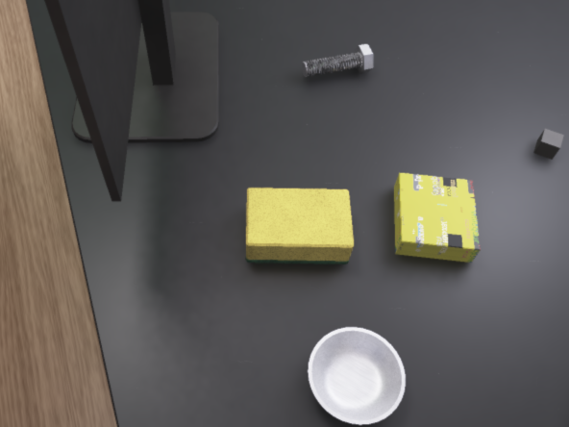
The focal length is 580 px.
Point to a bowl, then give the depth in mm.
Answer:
[357, 375], 530 mm

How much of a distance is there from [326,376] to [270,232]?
142 millimetres

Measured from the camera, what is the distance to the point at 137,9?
1.968 feet

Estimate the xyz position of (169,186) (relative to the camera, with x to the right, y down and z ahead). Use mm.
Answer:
(-126, -30, 631)

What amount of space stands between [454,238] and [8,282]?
1133 millimetres

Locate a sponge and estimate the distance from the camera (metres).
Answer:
[298, 226], 0.570 metres

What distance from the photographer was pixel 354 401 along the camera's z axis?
518 millimetres

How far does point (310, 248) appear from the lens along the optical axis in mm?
564

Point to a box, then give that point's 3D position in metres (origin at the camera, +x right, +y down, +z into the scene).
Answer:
(435, 217), at (0.152, 0.004, 0.597)

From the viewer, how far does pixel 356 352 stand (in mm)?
540

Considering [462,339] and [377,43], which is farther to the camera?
[377,43]

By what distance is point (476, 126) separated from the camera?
27.70 inches

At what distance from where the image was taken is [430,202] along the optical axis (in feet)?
1.99

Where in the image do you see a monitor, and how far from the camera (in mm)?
(101, 28), 430 mm

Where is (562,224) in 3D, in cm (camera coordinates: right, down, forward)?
(29.5, 1.1, 63.6)

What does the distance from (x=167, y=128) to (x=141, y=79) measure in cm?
8.7

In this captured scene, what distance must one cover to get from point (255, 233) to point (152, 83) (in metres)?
0.26

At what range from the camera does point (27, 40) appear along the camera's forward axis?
1.79 m

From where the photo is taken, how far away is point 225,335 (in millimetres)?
546
